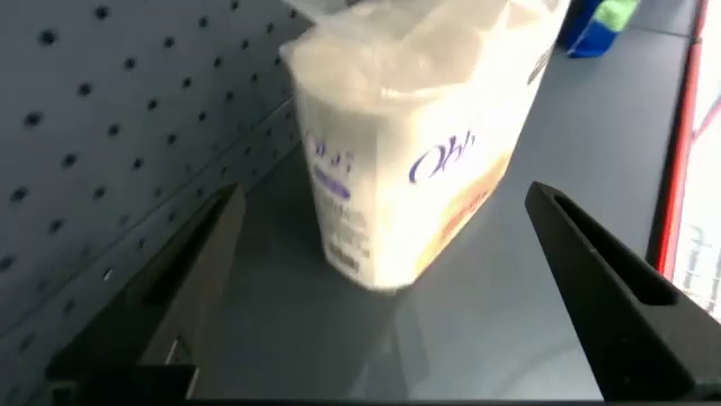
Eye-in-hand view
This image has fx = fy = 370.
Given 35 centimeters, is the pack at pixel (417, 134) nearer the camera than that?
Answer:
yes
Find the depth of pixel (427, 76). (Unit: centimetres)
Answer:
About 13.9 centimeters from the camera.
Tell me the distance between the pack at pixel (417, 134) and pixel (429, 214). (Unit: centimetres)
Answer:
Estimated: 6.0 centimeters.
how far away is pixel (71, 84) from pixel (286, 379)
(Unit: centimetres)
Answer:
It comes to 20.1 centimeters.
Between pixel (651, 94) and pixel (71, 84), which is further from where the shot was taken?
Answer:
Pixel (651, 94) is deeper.
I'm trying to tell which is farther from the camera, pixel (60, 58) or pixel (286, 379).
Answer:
I think pixel (286, 379).
